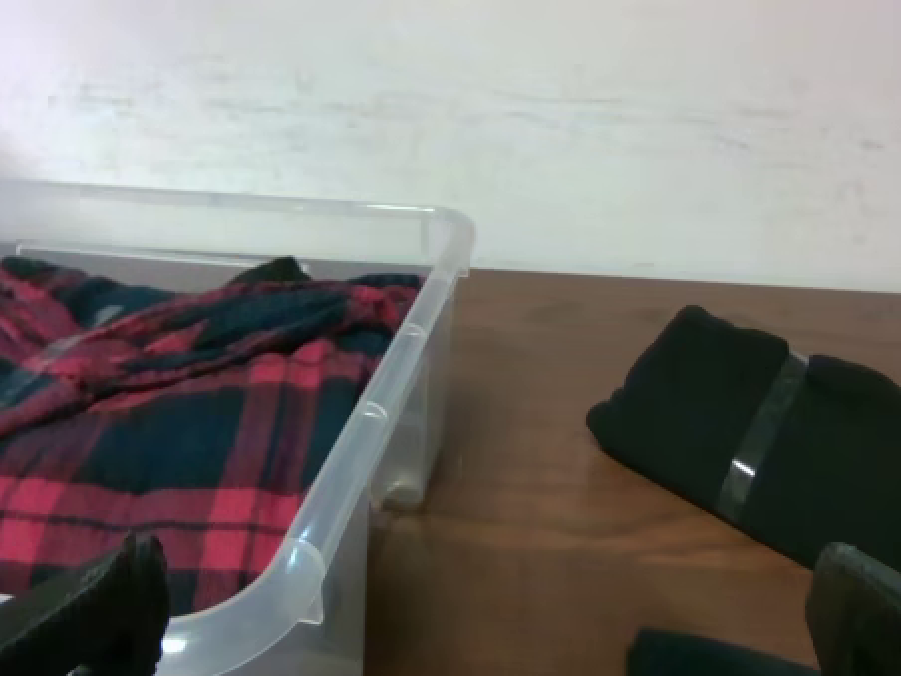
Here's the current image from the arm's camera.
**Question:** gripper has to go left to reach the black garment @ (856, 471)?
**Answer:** No.

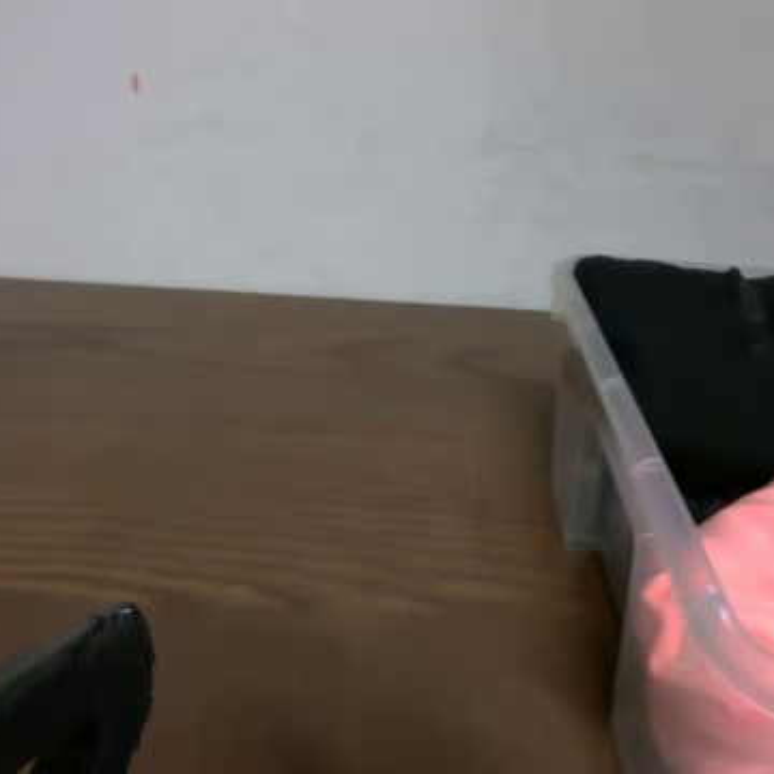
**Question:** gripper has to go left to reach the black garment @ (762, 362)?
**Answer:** No.

